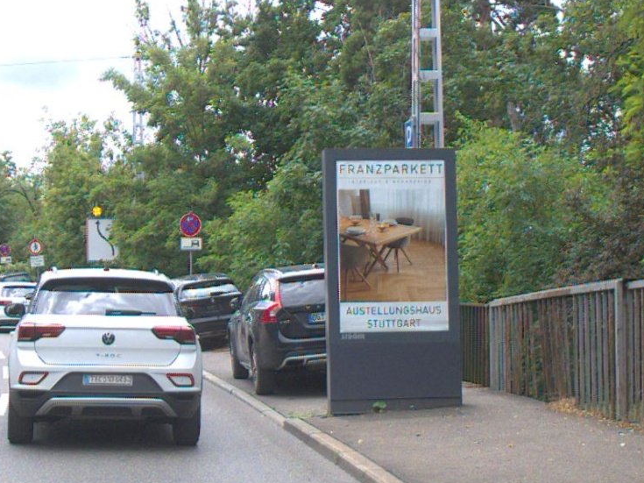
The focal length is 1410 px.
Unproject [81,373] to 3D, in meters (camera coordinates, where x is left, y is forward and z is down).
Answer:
(2.03, 11.83, 1.07)

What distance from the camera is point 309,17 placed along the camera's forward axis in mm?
48143

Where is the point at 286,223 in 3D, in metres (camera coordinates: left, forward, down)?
(0.86, 33.85, -0.39)

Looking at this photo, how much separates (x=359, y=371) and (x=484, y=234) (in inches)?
331

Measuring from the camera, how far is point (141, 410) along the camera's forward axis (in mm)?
11917

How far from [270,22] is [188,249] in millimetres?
10107

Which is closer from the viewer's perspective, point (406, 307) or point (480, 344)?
point (406, 307)

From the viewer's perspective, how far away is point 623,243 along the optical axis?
20.0 m

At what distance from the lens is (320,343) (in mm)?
17412

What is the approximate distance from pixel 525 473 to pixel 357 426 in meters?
3.48

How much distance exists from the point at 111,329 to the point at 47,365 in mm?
622

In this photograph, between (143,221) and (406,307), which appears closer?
(406,307)

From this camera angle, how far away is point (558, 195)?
23.8 metres

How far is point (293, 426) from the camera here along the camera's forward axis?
47.8 ft

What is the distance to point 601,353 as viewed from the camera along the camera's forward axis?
45.3 ft

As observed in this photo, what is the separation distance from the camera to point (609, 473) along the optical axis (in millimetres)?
9853

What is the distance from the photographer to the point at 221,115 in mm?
46034

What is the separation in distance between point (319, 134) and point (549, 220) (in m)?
10.4

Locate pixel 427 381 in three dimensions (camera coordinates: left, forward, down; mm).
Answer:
(-1078, 14817, 1388)

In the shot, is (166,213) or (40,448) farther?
(166,213)

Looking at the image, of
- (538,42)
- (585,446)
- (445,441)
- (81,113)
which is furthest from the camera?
(81,113)

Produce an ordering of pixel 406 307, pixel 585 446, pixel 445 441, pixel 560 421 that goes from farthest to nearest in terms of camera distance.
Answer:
pixel 406 307 → pixel 560 421 → pixel 445 441 → pixel 585 446

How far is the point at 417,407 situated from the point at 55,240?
5273cm
